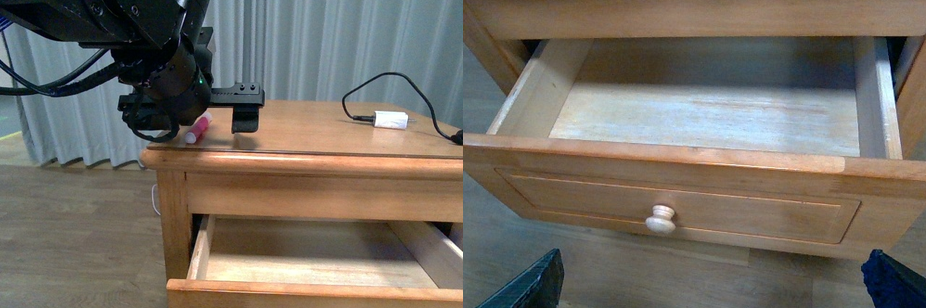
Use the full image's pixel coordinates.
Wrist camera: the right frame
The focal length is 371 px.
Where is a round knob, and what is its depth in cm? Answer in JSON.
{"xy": [660, 218], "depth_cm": 29.8}
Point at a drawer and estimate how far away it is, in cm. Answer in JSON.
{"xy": [685, 158], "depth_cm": 24.5}
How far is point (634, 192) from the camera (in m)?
0.295
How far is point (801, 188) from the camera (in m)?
0.242
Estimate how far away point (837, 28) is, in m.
0.266
